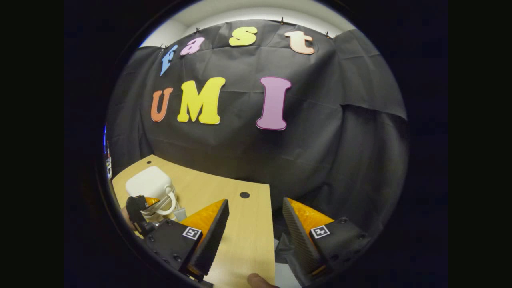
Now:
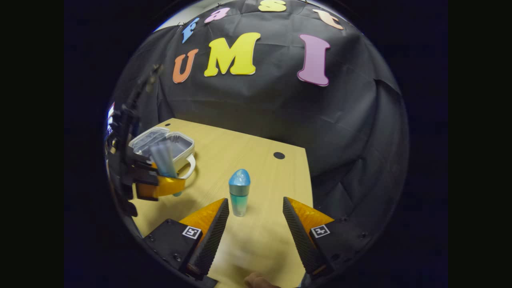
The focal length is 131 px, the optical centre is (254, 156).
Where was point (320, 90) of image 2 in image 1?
[279, 132]
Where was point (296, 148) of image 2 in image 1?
[260, 186]
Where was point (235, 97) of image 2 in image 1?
[204, 143]
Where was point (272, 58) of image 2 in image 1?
[234, 107]
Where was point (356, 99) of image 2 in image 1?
[314, 135]
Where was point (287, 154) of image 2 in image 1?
[251, 193]
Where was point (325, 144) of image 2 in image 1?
[287, 179]
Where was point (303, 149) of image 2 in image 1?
[267, 185]
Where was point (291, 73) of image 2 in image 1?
[250, 122]
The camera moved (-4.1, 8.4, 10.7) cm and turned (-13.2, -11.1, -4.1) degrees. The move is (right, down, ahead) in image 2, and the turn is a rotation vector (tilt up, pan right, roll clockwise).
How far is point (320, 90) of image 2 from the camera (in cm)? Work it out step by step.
Match in image 1: (279, 132)
Lens distortion: too large to triangulate
Estimated depth ≈ 51.3 cm
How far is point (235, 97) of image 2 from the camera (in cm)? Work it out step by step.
Match in image 1: (204, 143)
Lens distortion: too large to triangulate
Estimated depth ≈ 65.5 cm
